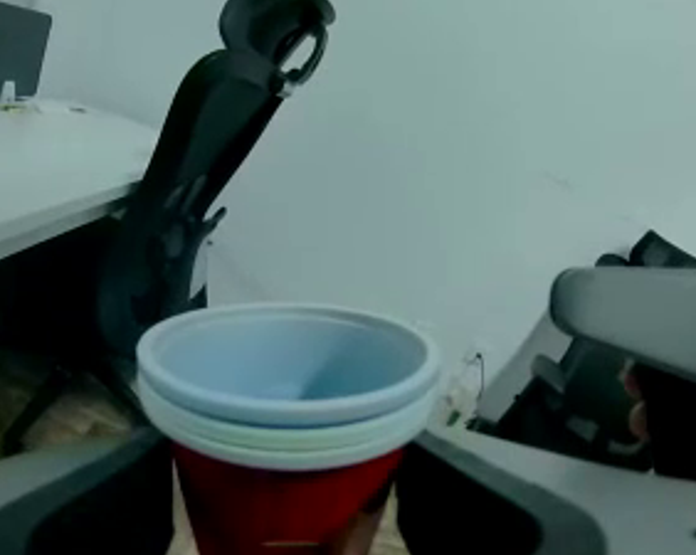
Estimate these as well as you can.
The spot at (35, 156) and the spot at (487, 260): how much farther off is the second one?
Approximately 813 millimeters.
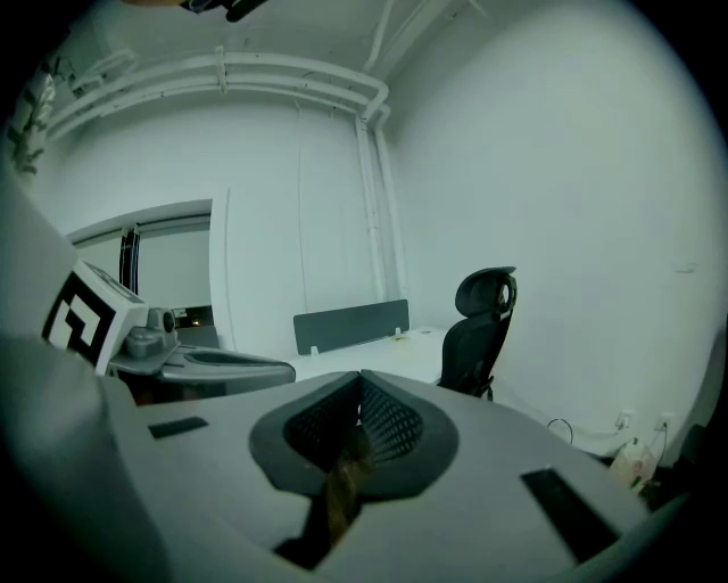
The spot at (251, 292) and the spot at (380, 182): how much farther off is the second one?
Approximately 444 millimeters.
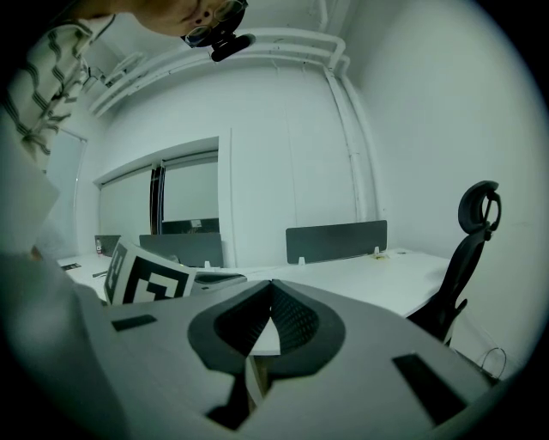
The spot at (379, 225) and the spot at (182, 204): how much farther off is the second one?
Approximately 276 millimeters.
